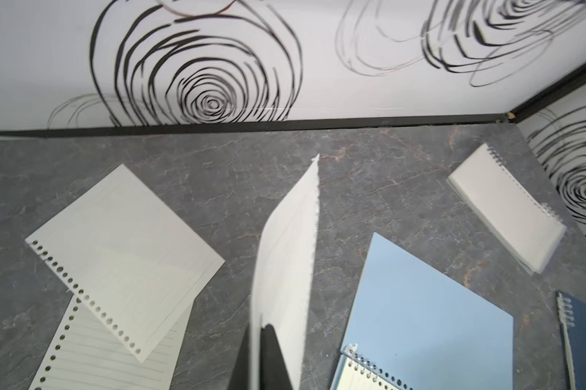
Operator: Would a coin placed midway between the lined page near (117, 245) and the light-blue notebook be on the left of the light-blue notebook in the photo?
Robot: yes
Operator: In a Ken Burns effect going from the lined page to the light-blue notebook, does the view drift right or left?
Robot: right
